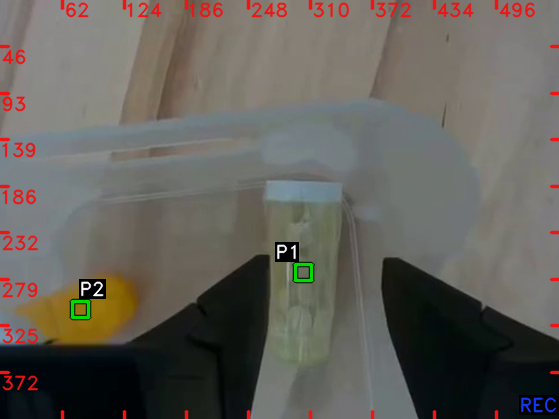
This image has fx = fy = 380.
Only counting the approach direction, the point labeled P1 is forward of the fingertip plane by 16 mm.
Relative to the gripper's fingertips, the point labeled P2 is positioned 77 mm to the left, 11 mm down and 1 mm forward.
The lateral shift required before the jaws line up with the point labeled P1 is 9 mm to the left.
